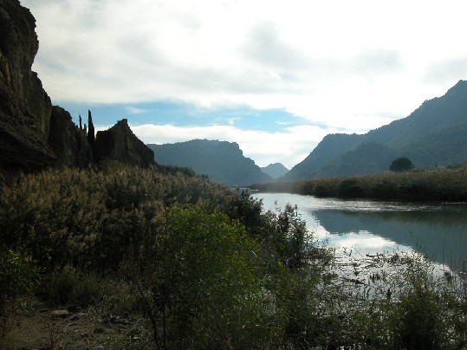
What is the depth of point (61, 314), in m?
6.684
